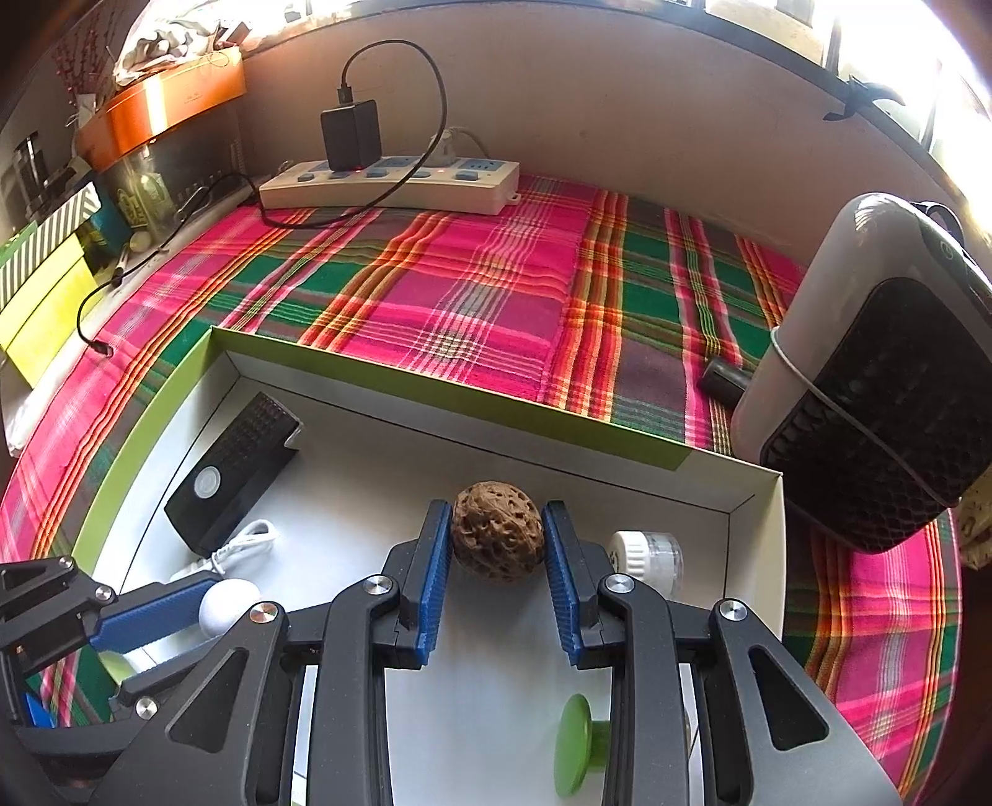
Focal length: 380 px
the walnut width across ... 26 millimeters.
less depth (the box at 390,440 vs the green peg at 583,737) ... The green peg.
